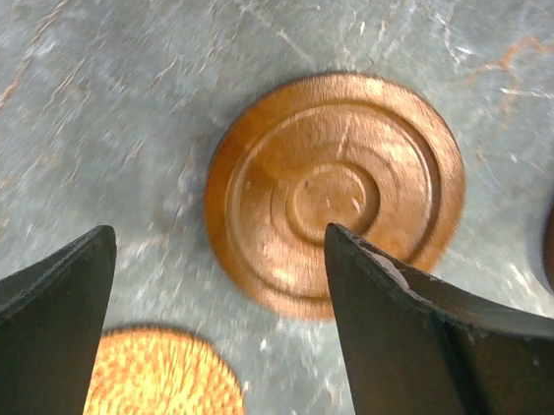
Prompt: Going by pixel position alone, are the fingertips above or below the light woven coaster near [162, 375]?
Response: above

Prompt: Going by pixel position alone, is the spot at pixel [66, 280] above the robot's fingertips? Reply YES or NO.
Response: NO

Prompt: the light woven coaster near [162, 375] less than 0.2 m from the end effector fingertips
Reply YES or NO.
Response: YES

